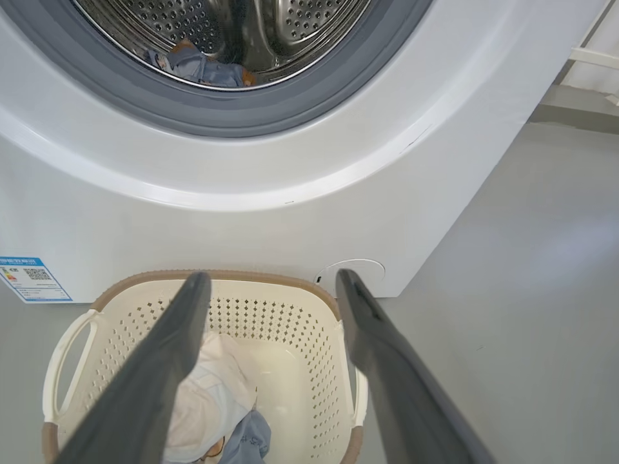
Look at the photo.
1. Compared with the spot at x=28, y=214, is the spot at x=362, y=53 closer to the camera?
yes
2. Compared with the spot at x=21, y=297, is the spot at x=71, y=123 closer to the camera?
yes
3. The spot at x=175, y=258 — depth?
Around 0.386 meters.
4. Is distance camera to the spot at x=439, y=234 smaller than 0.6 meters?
yes
